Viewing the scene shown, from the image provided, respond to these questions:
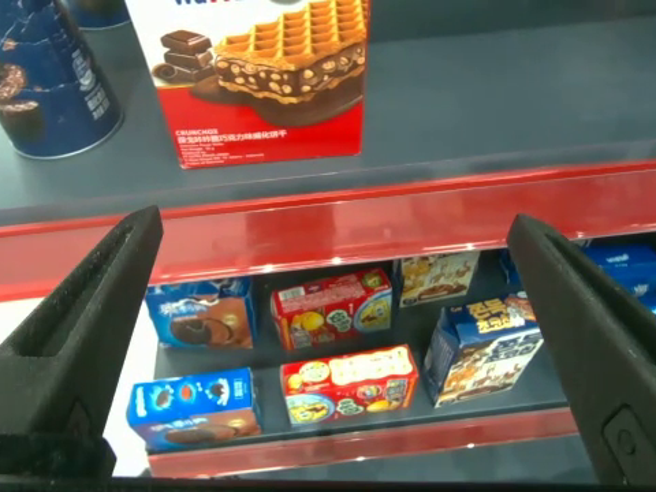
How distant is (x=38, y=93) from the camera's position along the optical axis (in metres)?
0.21

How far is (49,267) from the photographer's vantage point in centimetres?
22.0

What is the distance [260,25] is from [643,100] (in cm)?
22.1

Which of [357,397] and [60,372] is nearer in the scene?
[60,372]

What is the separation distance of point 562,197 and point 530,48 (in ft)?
0.41

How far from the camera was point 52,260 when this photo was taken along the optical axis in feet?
0.72

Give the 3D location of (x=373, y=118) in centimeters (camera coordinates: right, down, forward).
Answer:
(2.5, -7.1, 25.3)

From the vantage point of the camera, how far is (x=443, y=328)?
46.4cm

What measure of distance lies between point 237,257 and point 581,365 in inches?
6.67

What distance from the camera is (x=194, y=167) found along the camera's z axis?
231 mm

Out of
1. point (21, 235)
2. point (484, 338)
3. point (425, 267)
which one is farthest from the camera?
point (425, 267)

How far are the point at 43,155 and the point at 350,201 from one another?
0.568 feet

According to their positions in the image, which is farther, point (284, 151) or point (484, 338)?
point (484, 338)

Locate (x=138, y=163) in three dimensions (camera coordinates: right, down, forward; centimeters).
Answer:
(-10.3, -4.5, 23.6)

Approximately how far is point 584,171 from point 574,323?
0.516 ft

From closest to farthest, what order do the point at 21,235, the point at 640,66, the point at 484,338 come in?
the point at 21,235 → the point at 640,66 → the point at 484,338

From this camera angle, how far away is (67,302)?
8.7cm

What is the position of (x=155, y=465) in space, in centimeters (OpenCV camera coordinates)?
(-20.7, 26.2, 51.3)

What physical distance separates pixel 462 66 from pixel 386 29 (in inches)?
2.60

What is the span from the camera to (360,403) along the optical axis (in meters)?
0.51

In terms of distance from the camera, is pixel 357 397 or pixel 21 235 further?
pixel 357 397

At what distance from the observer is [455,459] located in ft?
1.87

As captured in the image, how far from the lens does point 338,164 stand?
22.7 cm
